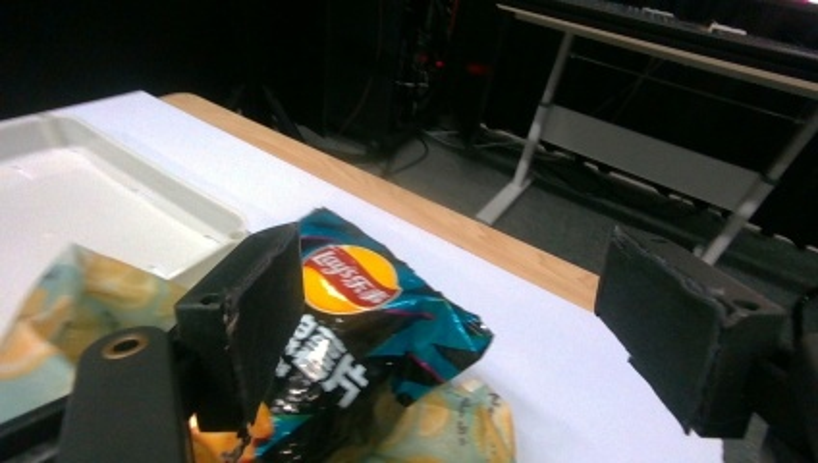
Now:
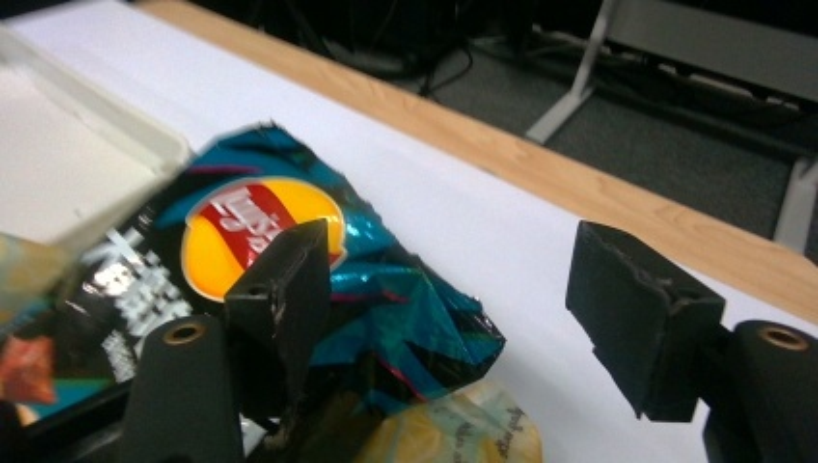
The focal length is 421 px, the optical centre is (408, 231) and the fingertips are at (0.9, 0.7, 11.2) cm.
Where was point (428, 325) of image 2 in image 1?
[447, 332]
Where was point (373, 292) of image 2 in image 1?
[416, 312]
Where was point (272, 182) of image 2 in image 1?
[346, 247]
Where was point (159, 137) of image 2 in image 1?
[215, 211]
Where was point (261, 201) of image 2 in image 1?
[344, 259]
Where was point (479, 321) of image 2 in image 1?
[478, 327]
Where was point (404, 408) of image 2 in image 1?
[425, 392]
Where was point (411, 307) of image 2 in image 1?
[437, 321]
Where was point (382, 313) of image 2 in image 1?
[420, 325]
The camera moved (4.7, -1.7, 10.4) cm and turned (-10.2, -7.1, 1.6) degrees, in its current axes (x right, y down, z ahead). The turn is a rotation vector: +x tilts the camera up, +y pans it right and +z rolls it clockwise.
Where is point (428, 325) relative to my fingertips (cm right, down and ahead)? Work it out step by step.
Match in image 1: (447, 332)
Lens distortion: small
Without the rotation = (447, 332) rotated by (10.2, 7.1, -1.6) degrees = (501, 254)
Disparity in x = 501 - 428 = 73 px
Pixels from centre = 501 - 408 = 93 px
Depth = (focal length * move right - pixels from centre * move ahead) / disparity = (421 * 4.7 - 93 * 10.4) / 73 = (1978.7 - 967.2) / 73 = 1011.5 / 73 = 13.9 cm
Right of the camera = (x - centre x) * depth / focal length = (428 - 408) * 13.9 / 421 = 0.7 cm
Down from the camera = (y - centre y) * depth / focal length = (325 - 231) * 13.9 / 421 = 3.1 cm
From the fingertips = (right, down, depth) - fingertips = (0.7, 3.1, 13.9) - (0.9, 0.7, 11.2) = (-0.2, 2.4, 2.7) cm
Between the fingers? no
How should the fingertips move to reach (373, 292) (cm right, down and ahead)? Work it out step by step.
Match in image 1: (416, 312)
Lens distortion: small
Without the rotation = (416, 312) rotated by (10.2, 7.1, -1.6) degrees = (469, 235)
Disparity in x = 469 - 373 = 96 px
Pixels from centre = 469 - 408 = 61 px
Depth = (focal length * move right - pixels from centre * move ahead) / disparity = (421 * 4.7 - 61 * 10.4) / 96 = (1978.7 - 634.4) / 96 = 1344.3 / 96 = 14.0 cm
Right of the camera = (x - centre x) * depth / focal length = (373 - 408) * 14.0 / 421 = -1.2 cm
Down from the camera = (y - centre y) * depth / focal length = (292 - 231) * 14.0 / 421 = 2.0 cm
From the fingertips = (right, down, depth) - fingertips = (-1.2, 2.0, 14.0) - (0.9, 0.7, 11.2) = (-2.1, 1.3, 2.8) cm
Between the fingers? no
